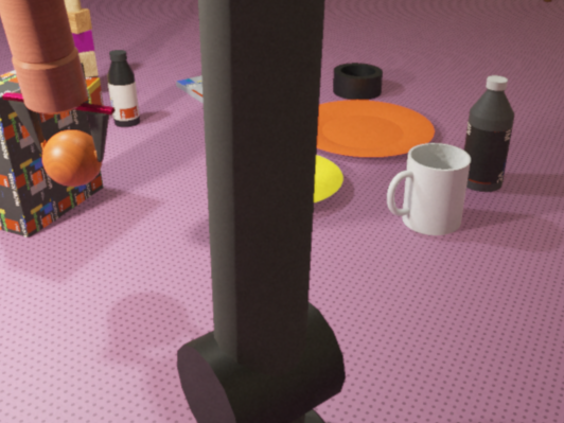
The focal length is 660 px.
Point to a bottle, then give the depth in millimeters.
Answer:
(123, 90), 1225 millimeters

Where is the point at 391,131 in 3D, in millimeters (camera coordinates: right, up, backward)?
(209, 151, -1232)

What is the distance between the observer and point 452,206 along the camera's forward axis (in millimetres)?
908

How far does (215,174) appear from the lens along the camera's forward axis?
0.411 m

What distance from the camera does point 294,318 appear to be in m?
0.472

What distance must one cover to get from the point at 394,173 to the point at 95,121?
0.535 m

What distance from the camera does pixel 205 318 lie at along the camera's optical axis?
0.783 m

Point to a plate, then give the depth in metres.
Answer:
(370, 128), 1.245 metres

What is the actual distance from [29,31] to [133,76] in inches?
22.70

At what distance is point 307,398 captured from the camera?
1.677 ft

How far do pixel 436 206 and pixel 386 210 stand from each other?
103 mm

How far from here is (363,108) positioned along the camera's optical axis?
1.317m

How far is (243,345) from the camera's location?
0.476 metres

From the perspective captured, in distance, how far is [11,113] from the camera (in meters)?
0.859

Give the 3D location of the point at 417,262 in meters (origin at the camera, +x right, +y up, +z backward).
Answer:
(0.182, -0.069, -0.873)

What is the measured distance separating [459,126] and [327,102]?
28.4 cm

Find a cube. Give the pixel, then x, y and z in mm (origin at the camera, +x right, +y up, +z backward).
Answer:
(80, 20), at (-398, 378, -1326)
